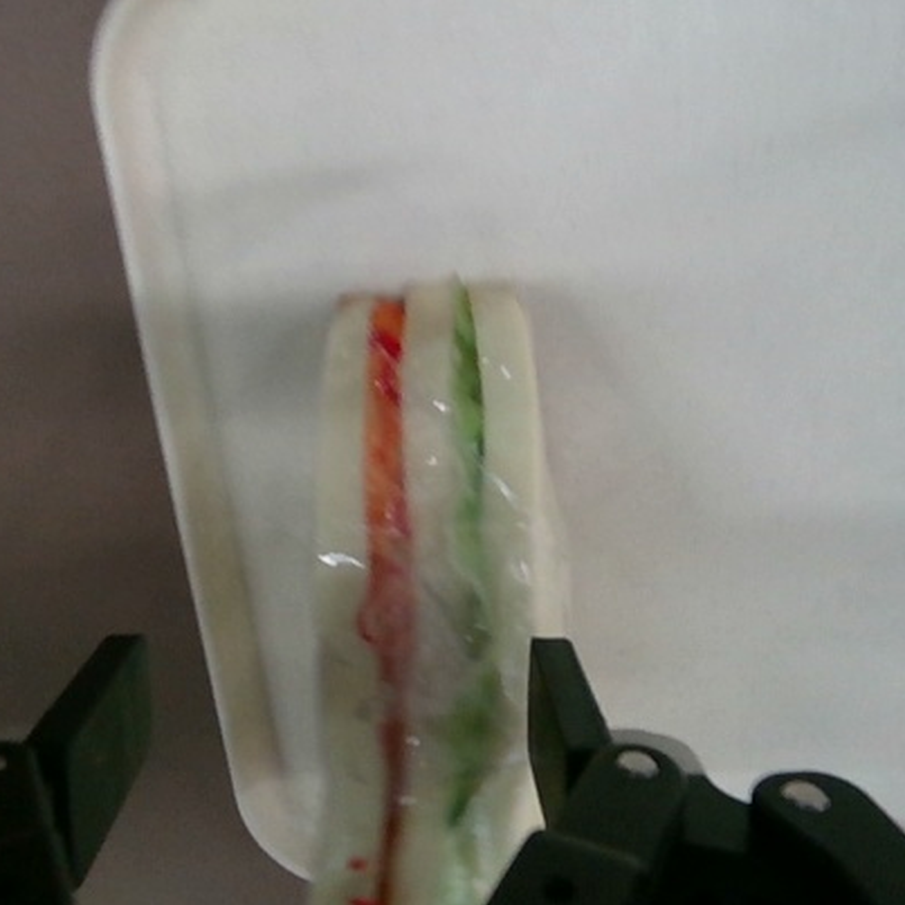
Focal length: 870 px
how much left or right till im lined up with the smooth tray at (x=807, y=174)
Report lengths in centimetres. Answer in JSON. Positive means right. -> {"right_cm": 10.4}
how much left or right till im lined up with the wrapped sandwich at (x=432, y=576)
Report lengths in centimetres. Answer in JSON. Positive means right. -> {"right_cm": 1.7}
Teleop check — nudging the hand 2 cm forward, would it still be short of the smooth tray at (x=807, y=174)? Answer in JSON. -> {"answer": true}
